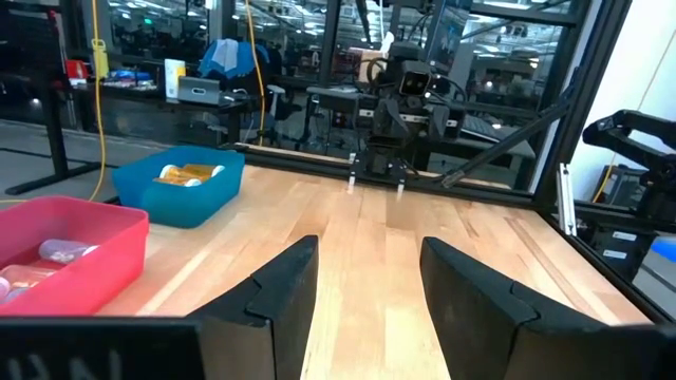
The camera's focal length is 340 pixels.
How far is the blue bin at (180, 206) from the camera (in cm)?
51.4
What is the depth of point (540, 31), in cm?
274.2
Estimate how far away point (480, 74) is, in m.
2.871
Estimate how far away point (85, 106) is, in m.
3.175
